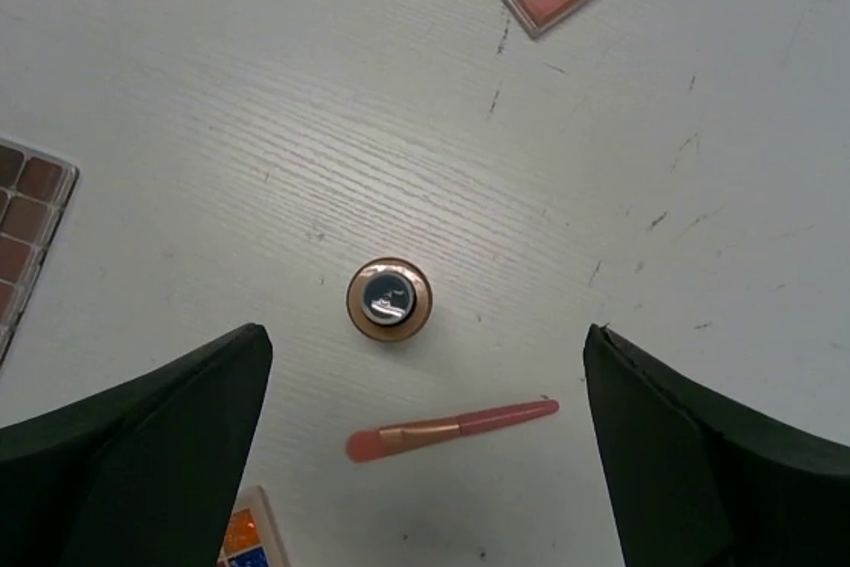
Q1. Along the camera's left-right direction, which way would the coral applicator have to move to get closer to the mauve palette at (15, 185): right or left?
A1. Left.

Q2. After img = np.fliplr(img), which side of the coral applicator is the mauve palette on, right or left?
A2. Right.

